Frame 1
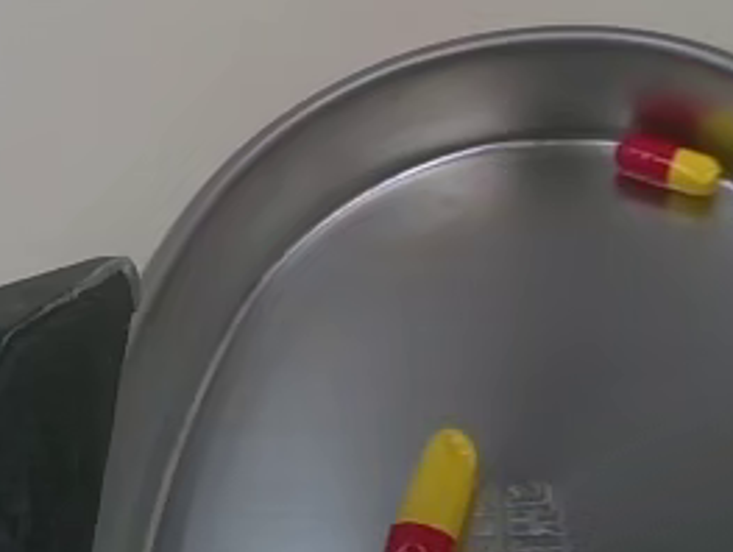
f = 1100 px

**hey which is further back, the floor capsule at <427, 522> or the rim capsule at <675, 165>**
The rim capsule is deeper.

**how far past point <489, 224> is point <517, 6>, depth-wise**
It's 1.5 inches farther away.

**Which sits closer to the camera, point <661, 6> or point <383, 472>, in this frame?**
Point <383, 472>.

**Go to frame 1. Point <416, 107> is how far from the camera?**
Depth: 7.3 inches.

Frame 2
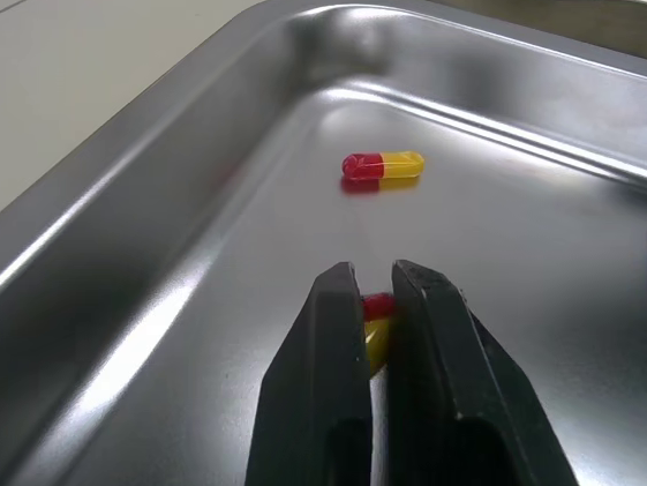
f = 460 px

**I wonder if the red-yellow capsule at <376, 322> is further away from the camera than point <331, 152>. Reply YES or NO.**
NO

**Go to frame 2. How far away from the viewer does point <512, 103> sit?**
5.5 inches from the camera.

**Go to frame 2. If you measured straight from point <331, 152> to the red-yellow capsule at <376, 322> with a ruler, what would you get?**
roughly 2.3 inches

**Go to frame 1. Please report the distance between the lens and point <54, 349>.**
Point <54, 349> sits about 3.3 inches away.

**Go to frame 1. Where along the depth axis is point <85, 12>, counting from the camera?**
I'd estimate 9.6 inches.

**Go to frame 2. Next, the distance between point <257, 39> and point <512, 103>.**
Straight line: 3.1 inches.

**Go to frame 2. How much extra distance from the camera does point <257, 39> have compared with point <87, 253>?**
Around 1.5 inches deeper.

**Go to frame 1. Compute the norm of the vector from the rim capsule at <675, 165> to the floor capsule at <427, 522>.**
My estimate is 2.8 inches.

